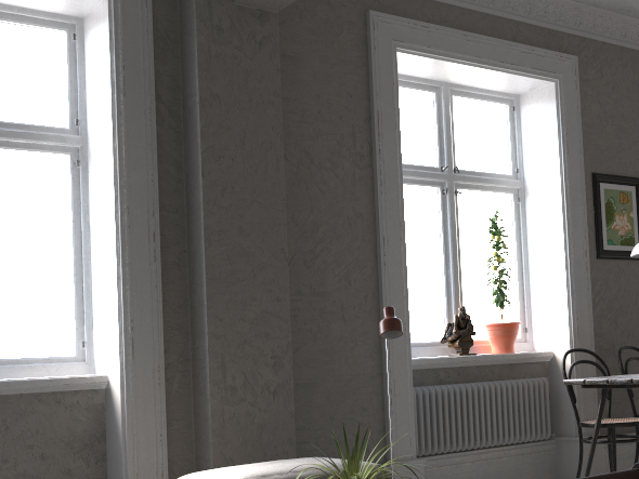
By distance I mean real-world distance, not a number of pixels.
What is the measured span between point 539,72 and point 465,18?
0.68 m

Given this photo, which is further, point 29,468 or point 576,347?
point 576,347

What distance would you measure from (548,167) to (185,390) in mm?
3090

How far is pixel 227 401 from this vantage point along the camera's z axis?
4804 millimetres

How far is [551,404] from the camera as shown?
647cm

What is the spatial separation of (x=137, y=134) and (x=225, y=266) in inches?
30.6

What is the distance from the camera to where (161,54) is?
509 cm

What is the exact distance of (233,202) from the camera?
4.97 meters

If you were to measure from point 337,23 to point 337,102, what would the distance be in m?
0.47

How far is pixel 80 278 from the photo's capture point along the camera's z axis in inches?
202

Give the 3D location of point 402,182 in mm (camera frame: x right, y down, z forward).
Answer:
(495, -343, 5754)

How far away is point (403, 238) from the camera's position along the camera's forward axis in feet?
18.7

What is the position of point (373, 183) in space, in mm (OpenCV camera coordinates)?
(316, -330, 5673)

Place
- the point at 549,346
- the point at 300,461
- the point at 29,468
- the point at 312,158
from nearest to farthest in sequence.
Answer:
the point at 300,461, the point at 29,468, the point at 312,158, the point at 549,346

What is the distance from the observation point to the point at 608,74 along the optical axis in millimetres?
6882

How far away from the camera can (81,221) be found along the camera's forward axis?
5.17 meters

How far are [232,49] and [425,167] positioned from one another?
1803 mm

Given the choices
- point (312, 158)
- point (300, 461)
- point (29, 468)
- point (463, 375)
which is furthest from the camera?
point (463, 375)

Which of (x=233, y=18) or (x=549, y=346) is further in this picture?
(x=549, y=346)

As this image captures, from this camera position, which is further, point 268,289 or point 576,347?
point 576,347

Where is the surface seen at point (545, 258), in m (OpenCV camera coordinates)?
(1.57, 0.13, 6.59)

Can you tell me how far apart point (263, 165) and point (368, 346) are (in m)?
1.22

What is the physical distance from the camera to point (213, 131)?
4964mm
